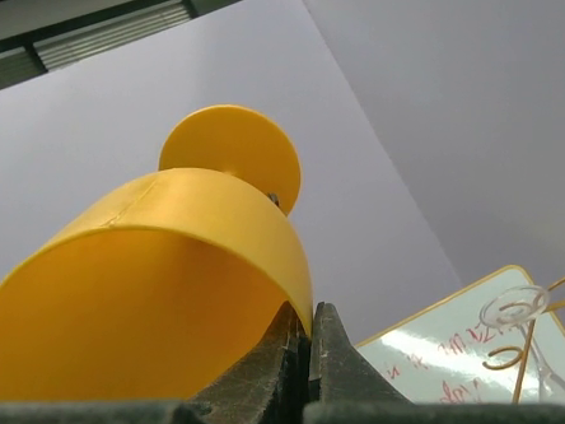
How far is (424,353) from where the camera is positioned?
0.839 metres

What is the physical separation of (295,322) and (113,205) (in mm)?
56

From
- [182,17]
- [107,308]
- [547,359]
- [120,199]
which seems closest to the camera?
[120,199]

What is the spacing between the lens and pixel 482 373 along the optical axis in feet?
2.562

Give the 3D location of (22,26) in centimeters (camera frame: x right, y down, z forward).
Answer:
(-130.7, -93.3, 271.2)

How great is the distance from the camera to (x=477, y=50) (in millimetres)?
748

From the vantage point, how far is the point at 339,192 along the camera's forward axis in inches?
40.24

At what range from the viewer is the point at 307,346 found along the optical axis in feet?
0.355

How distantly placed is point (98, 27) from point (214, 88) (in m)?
2.194

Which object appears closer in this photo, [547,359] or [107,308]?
[107,308]

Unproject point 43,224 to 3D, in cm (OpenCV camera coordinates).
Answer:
(-39.0, 2.3, 85.8)

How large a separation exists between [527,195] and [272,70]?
1.789ft

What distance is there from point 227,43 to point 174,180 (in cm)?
91.6

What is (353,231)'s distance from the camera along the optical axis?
1.016 m

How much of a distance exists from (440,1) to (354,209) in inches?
16.59

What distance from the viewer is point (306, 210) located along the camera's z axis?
39.06 inches

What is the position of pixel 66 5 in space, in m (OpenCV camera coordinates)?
(-1.124, -1.076, 2.803)

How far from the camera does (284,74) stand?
1.034 metres

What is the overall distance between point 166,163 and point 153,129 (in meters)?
0.704

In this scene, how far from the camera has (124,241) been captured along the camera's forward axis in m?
0.176

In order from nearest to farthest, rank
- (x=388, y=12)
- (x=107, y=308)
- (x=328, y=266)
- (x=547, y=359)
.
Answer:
(x=107, y=308) → (x=547, y=359) → (x=388, y=12) → (x=328, y=266)

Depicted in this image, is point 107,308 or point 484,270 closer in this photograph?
point 107,308

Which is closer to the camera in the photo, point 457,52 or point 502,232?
point 457,52
